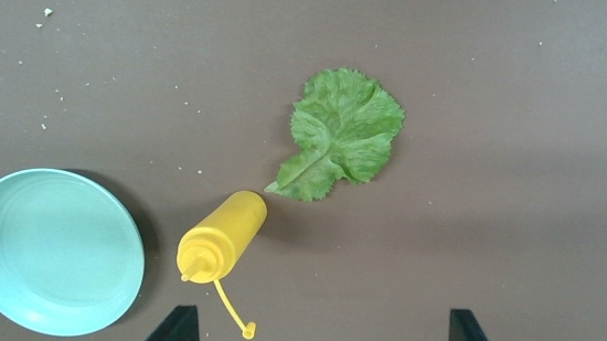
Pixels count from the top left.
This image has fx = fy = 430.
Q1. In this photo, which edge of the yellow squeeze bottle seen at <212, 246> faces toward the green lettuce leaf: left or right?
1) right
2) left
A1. 1)

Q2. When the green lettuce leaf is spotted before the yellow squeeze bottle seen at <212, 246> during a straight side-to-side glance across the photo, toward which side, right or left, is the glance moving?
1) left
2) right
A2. 1)

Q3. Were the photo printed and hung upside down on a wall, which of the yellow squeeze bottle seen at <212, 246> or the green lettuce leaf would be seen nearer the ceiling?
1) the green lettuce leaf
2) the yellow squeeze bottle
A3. 2)

